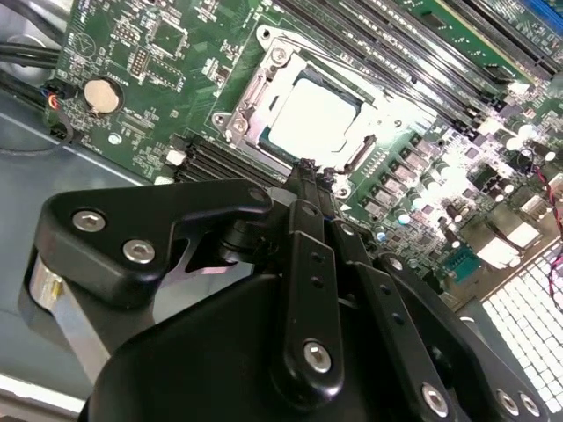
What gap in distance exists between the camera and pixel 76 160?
0.217 m

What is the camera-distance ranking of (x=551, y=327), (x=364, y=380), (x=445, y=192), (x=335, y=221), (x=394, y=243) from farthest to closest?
(x=394, y=243)
(x=445, y=192)
(x=551, y=327)
(x=335, y=221)
(x=364, y=380)

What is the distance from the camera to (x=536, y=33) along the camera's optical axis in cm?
18.7

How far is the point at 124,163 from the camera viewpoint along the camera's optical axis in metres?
0.232

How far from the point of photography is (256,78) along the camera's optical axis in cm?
19.7

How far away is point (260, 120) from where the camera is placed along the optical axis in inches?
8.16

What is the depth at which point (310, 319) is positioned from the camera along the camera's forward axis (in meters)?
0.070

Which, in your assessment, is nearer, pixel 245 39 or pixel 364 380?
pixel 364 380

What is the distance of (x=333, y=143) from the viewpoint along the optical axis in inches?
8.37

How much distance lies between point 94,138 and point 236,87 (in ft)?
0.325

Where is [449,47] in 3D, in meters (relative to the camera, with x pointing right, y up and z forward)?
(0.092, 0.089, 0.189)

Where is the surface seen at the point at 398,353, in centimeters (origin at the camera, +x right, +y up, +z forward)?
(2.4, -3.0, 7.1)

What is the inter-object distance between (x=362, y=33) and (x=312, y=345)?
0.176 meters

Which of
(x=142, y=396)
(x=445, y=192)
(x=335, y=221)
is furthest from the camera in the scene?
(x=445, y=192)

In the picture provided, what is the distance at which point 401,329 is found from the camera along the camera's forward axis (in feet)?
0.260

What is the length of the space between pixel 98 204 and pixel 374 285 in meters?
0.070

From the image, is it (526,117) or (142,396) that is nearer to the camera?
(142,396)

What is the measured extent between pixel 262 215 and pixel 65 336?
0.060m

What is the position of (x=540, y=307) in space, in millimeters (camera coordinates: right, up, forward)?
(152, -57, 201)

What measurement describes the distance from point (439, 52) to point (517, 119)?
0.068 metres

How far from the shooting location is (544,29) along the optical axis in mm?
186

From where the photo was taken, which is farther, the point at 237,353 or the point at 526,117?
the point at 526,117

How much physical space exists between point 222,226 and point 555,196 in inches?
8.82
